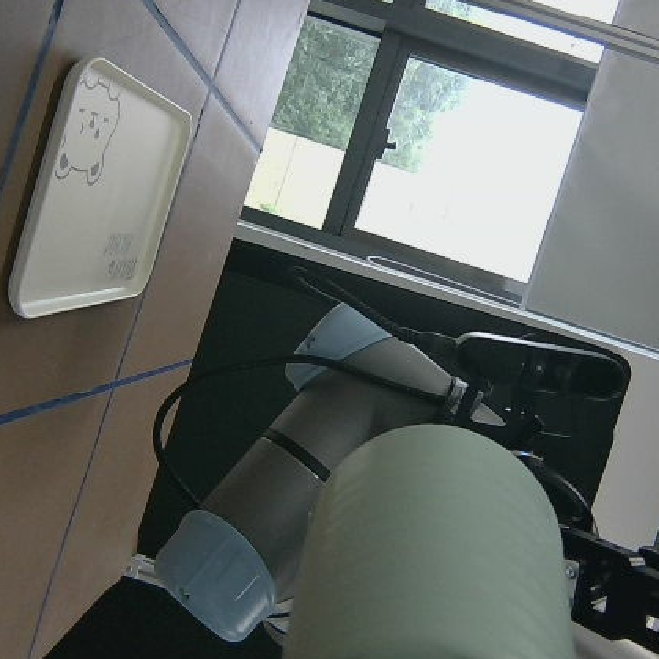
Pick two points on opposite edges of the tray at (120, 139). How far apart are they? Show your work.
Real span ≈ 22.2 cm
Opposite edges: (68, 308), (136, 81)
Span in pixels = sqrt((136 - 68)^2 + (308 - 81)^2) = 237 px
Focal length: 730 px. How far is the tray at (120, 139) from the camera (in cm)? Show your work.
Depth = focal length * real span / span in pixels = 730 * 22.2 / 237 = 68.4 cm
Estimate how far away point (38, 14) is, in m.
0.50
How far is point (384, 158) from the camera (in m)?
2.69
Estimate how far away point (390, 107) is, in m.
2.69
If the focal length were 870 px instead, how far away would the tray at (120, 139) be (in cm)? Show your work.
Depth = focal length * real span / span in pixels = 870 * 22.2 / 237 = 81.5 cm
